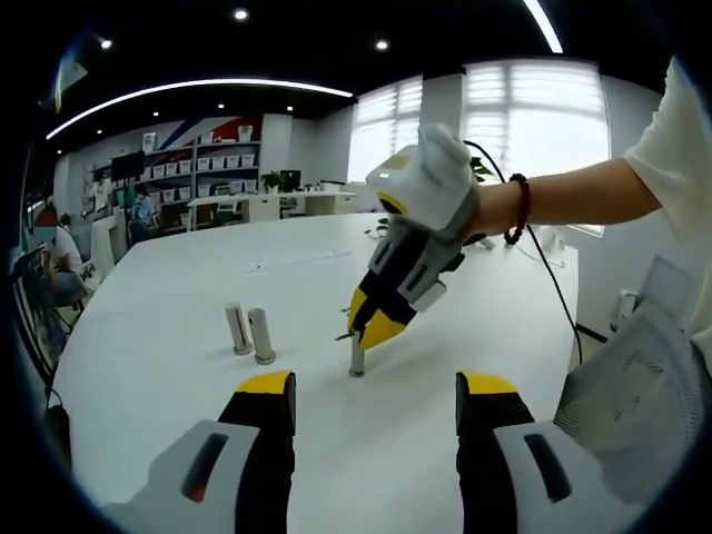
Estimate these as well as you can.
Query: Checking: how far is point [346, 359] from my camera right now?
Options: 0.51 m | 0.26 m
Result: 0.26 m
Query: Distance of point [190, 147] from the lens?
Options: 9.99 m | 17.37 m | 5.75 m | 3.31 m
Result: 3.31 m
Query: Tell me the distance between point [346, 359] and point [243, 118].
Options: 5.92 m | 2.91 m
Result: 5.92 m
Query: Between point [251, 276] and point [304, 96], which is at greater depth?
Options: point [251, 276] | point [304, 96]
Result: point [304, 96]
